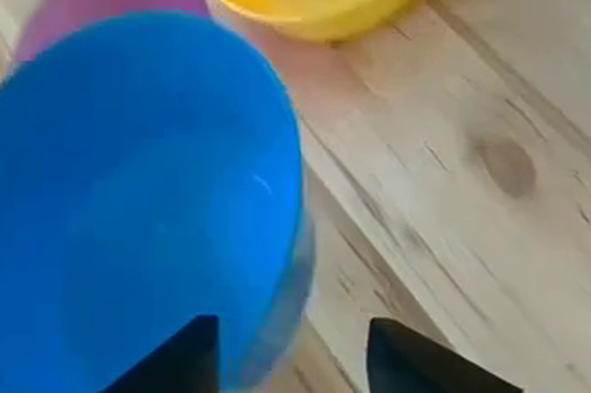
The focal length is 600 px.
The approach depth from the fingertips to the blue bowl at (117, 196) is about 3.2 inches.
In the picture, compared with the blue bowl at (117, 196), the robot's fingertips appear lower.
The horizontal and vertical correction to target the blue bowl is 2.0 inches left and 0.4 inches up.
